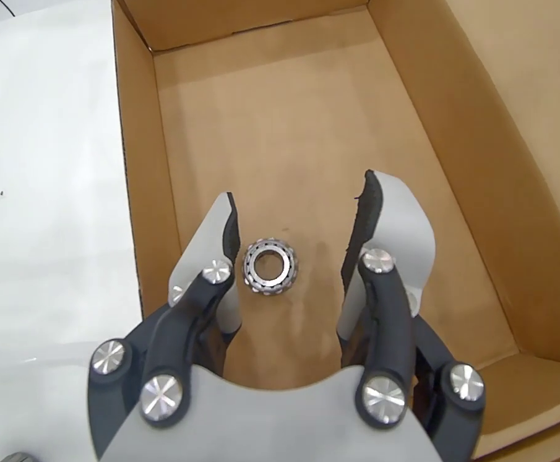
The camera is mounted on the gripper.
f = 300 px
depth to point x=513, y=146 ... 15 cm.
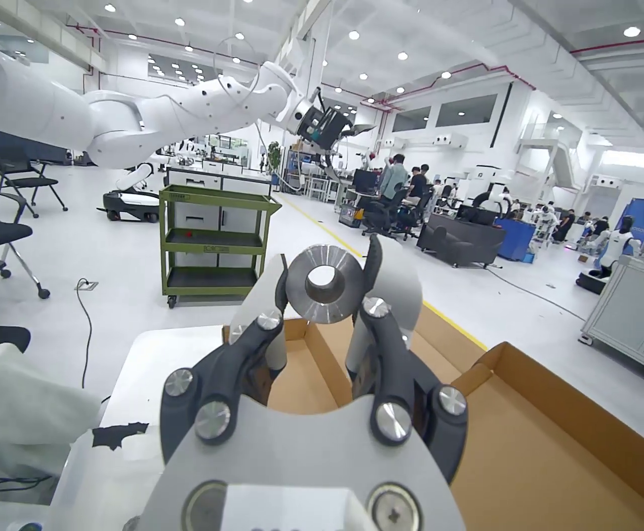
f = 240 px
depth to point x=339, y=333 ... 55 cm.
